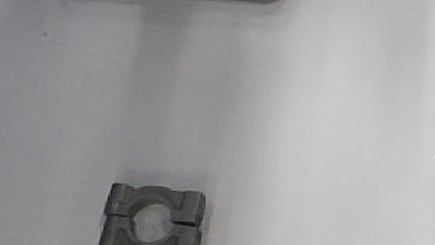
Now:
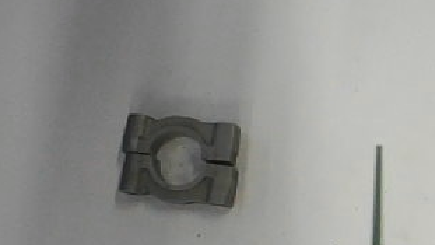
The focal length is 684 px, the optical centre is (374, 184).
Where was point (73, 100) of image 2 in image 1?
[67, 173]
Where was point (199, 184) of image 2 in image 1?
[166, 241]
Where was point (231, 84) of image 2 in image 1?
[201, 162]
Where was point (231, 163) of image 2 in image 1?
[195, 224]
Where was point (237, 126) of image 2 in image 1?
[202, 194]
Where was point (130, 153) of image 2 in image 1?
[111, 215]
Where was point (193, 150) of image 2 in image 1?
[165, 215]
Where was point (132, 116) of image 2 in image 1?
[115, 185]
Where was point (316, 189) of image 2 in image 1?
out of view
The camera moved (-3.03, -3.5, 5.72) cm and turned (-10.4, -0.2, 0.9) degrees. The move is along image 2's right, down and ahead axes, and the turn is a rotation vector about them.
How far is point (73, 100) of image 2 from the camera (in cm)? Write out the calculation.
Same point in image 1: (67, 173)
Lens distortion: small
Corrected for the turn = (67, 173) rotated by (10.4, 0.2, -0.9) degrees = (63, 52)
Parallax in y = 52 - 100 = -48 px
Pixels from centre = 52 - 184 = -132 px
Depth = (focal length * move down - pixels from centre * move ahead) / parallax = (684 * (-3.5) - (-132) * 5.72) / (-48) = (-2394 - (-755.04)) / (-48) = -1638.96 / (-48) = 34.1 cm
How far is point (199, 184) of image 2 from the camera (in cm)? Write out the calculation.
Same point in image 1: (166, 241)
Lens distortion: small
Corrected for the turn = (166, 241) rotated by (10.4, 0.2, -0.9) degrees = (168, 120)
Parallax in y = 120 - 184 = -64 px
Pixels from centre = 120 - 184 = -64 px
Depth = (focal length * move down - pixels from centre * move ahead) / parallax = (684 * (-3.5) - (-64) * 5.72) / (-64) = (-2394 - (-366.08)) / (-64) = -2027.92 / (-64) = 31.7 cm
